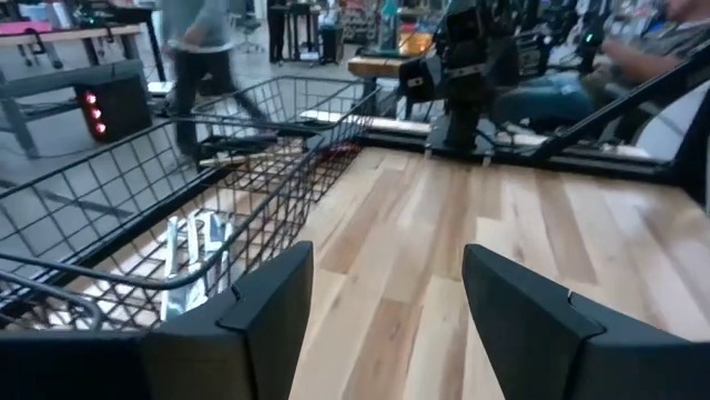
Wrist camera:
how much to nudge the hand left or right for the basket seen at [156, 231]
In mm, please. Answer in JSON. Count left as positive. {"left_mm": 270}
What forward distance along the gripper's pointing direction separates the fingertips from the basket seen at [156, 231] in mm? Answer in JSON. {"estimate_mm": 324}
